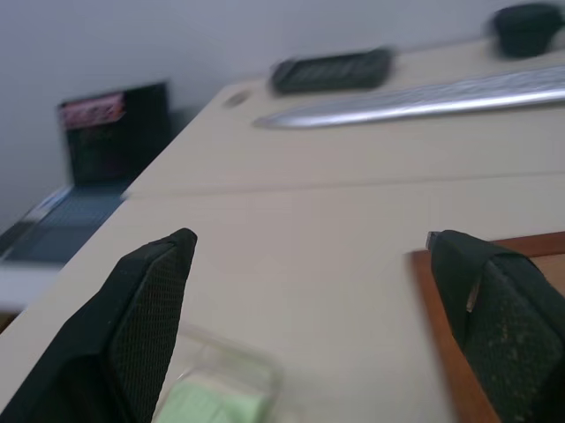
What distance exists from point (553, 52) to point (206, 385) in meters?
0.596

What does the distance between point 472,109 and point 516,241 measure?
223mm

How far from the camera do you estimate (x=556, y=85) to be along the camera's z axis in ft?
1.209

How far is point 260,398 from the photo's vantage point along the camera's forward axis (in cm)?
19.1

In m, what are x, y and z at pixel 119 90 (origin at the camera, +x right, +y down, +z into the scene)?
(-0.383, -0.295, 0.808)

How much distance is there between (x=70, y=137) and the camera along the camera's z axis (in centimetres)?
86.8

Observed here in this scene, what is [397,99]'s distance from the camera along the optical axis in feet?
1.539

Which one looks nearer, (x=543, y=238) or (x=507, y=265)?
(x=507, y=265)

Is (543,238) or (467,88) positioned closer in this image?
(543,238)

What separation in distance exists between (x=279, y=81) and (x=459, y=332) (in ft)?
1.965

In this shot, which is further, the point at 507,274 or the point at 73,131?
the point at 73,131

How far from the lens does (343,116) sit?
0.475 m

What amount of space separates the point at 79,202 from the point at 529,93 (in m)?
0.899

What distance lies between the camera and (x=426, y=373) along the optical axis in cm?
19.2

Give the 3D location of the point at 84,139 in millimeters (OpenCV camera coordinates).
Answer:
(-494, -190, 858)

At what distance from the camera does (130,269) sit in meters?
0.073

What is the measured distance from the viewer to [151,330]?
71mm

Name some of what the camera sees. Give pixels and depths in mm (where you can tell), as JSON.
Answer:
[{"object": "green note", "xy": [213, 408], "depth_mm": 196}, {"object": "clear box", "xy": [237, 373]}]
